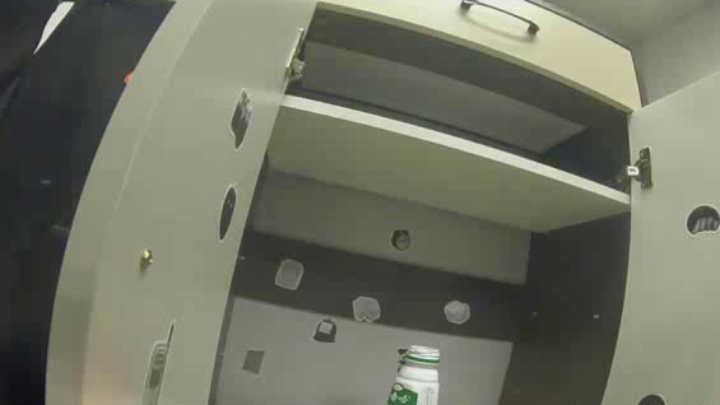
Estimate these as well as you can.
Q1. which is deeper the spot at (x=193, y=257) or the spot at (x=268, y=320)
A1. spot at (x=268, y=320)

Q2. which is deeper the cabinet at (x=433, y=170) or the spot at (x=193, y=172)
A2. cabinet at (x=433, y=170)

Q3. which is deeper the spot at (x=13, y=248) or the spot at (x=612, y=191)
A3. spot at (x=13, y=248)

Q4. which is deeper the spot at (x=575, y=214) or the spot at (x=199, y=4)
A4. spot at (x=575, y=214)

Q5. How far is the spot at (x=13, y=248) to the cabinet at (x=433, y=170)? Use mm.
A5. 851

